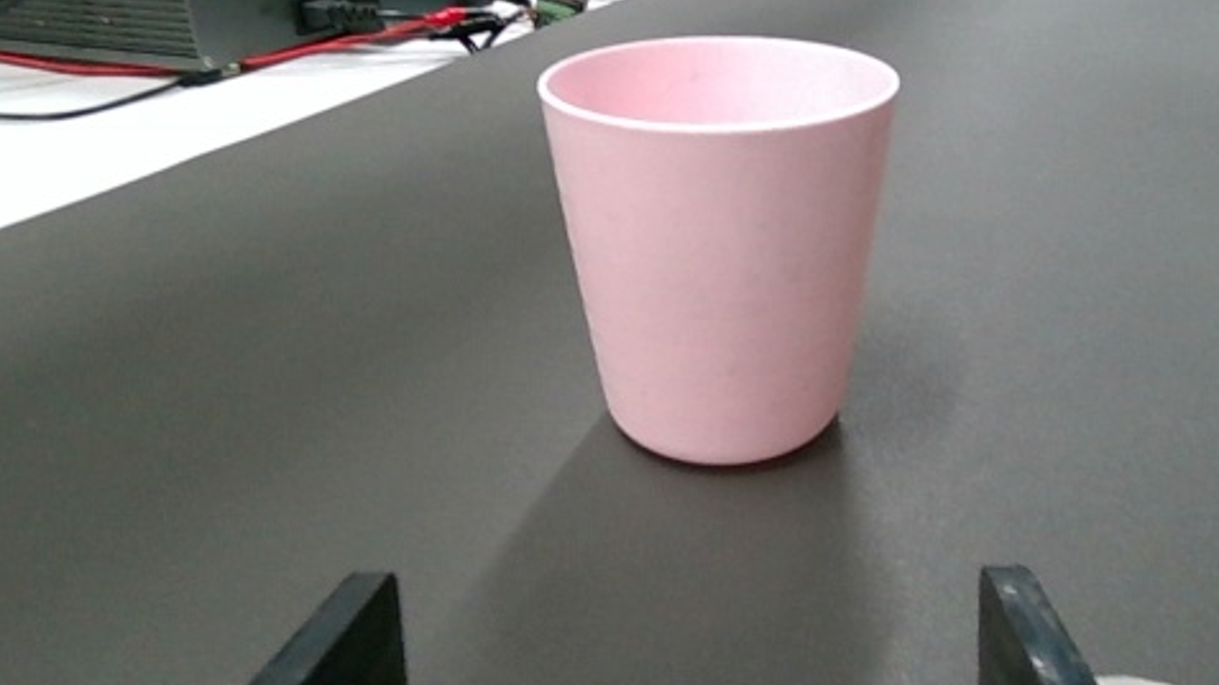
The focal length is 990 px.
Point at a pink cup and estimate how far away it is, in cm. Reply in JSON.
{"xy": [719, 162], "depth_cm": 18.1}
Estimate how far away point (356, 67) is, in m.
0.59
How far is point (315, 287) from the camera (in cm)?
30.8
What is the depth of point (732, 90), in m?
0.24
